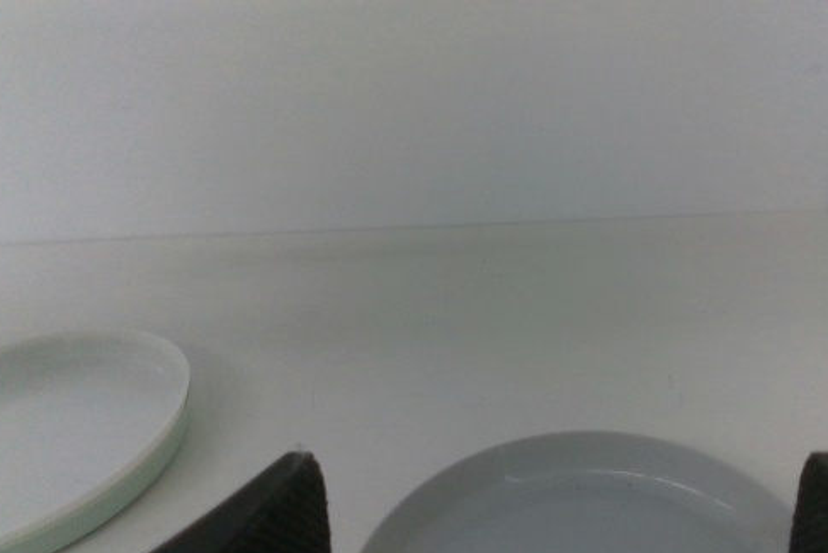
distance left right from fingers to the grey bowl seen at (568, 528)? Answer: 1.5 cm to the right
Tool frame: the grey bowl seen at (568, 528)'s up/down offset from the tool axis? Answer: 14.0 cm down
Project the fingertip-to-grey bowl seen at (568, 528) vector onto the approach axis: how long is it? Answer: 18.6 cm
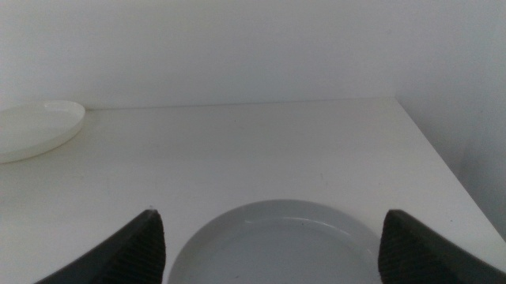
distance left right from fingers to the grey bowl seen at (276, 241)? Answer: 1.5 cm to the right
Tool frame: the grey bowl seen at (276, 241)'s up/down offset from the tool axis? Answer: 13.9 cm down
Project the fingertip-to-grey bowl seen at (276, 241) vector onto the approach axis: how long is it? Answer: 18.9 cm
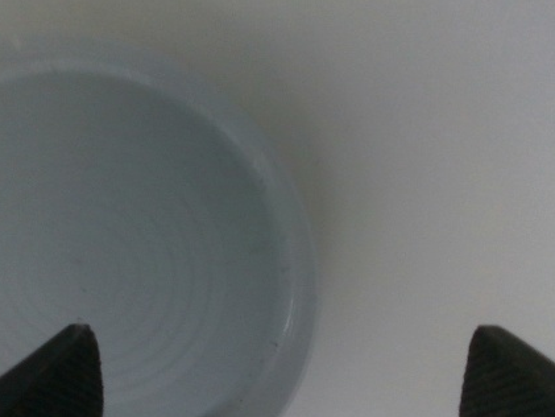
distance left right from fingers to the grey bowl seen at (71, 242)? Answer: 7.7 cm to the left
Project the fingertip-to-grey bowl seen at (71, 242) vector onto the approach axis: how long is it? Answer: 11.7 cm
